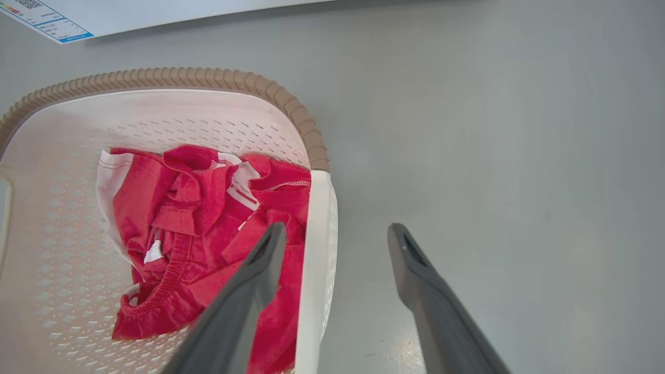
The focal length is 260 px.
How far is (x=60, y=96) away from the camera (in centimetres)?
15.4

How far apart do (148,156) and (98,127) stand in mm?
41

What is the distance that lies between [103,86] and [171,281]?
15.4 centimetres

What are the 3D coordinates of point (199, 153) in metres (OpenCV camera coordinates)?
(-0.112, -0.045, 0.218)

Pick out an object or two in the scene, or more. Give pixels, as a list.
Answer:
- white appliance (155, 10)
- blue-edged label (47, 20)

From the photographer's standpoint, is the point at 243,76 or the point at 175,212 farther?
the point at 175,212

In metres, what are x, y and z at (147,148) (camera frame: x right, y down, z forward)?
(-0.158, -0.050, 0.218)

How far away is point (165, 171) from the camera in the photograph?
22.1 cm

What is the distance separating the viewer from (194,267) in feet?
0.73

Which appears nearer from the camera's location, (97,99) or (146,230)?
(97,99)

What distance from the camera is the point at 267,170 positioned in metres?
0.20

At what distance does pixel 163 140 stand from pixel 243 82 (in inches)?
4.48

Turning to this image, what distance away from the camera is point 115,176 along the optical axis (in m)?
0.21

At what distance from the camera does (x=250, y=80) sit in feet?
0.47

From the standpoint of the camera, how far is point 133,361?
0.19 metres

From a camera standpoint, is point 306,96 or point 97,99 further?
point 306,96

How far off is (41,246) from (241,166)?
16.0 centimetres

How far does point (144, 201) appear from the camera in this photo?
222 millimetres
